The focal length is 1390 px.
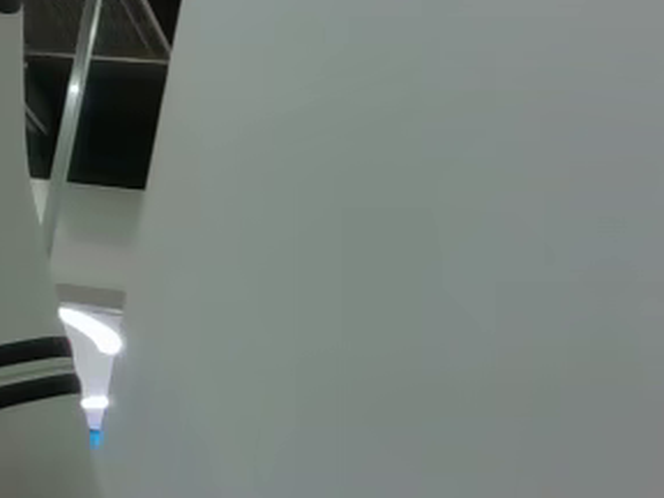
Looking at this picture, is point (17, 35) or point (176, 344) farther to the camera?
point (176, 344)

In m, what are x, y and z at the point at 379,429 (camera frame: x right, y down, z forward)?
(0.026, 0.100, 0.764)

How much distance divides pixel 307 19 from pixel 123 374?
237 millimetres

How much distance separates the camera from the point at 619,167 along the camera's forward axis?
0.779 meters

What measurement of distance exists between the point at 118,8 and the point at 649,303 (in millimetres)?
2963

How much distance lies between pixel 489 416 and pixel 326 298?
11.4 cm

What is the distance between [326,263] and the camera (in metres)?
0.794

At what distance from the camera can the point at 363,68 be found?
32.37 inches

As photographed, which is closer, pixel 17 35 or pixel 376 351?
pixel 17 35

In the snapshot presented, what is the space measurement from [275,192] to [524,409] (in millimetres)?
190

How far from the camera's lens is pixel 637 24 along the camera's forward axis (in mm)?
800

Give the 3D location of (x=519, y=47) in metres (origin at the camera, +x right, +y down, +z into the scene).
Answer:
(0.107, -0.115, 0.808)

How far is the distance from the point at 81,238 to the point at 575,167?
3.570 meters

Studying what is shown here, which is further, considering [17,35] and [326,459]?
[326,459]

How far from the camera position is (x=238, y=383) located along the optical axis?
78.5cm

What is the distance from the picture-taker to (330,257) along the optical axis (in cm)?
79.4

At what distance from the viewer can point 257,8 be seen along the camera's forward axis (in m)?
0.845

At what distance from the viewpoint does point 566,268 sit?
769mm

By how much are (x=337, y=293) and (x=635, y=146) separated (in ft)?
0.601

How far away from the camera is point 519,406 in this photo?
0.754 metres

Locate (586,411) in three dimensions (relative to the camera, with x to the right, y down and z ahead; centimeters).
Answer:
(13.6, 8.7, 74.7)
